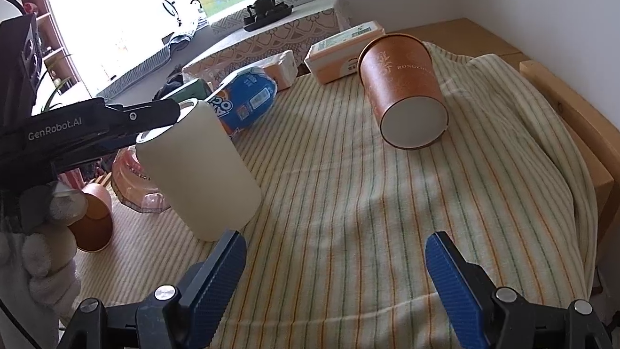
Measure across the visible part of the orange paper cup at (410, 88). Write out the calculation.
True size ~ 5.4 cm
Opposite edges: (370, 103), (436, 79)
Size in pixels = sqrt((436 - 370)**2 + (103 - 79)**2) = 70 px
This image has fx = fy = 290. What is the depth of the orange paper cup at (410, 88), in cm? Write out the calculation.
Distance = focal length * true size / size in pixels = 290 * 5.4 / 70 = 22.4 cm
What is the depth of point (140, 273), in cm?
20.5
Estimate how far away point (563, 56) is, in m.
0.689
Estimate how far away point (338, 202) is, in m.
0.207
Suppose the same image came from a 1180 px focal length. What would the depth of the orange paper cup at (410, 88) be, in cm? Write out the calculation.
Distance = focal length * true size / size in pixels = 1180 * 5.4 / 70 = 91.0 cm
